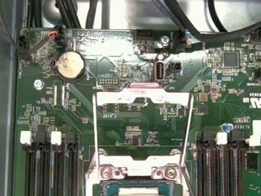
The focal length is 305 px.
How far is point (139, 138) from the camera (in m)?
0.23
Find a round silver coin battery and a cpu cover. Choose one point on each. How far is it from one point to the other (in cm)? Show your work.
Round silver coin battery: at (70, 65), depth ~ 22.3 cm
Cpu cover: at (144, 92), depth ~ 22.5 cm
Gap across the image ~ 5.8 cm
Depth gap = 22.5 - 22.3 = 0.2 cm
Distance = sqrt(gap across the image**2 + depth gap**2) = sqrt(5.8**2 + 0.2**2) = 5.8 cm
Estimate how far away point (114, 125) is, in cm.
22.6
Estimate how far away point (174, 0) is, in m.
0.19
